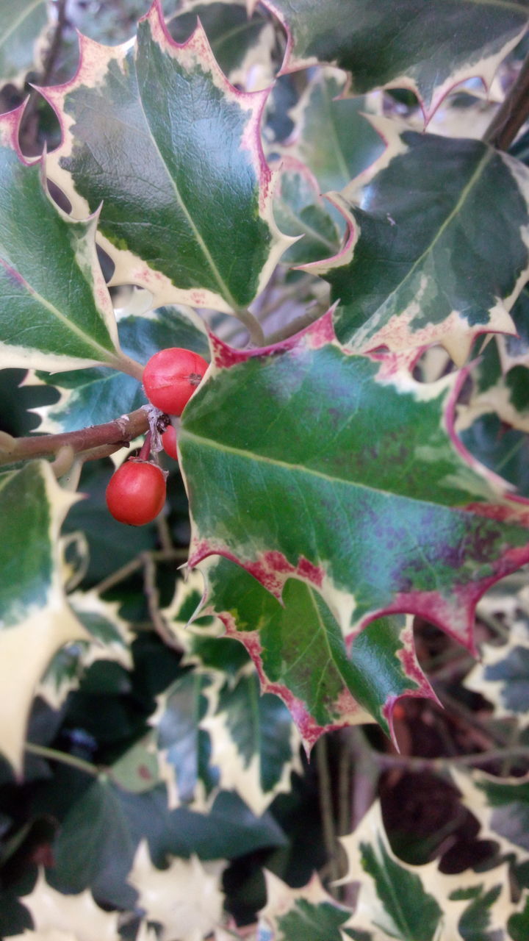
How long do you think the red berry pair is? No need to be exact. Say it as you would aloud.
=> twenty-seven millimetres
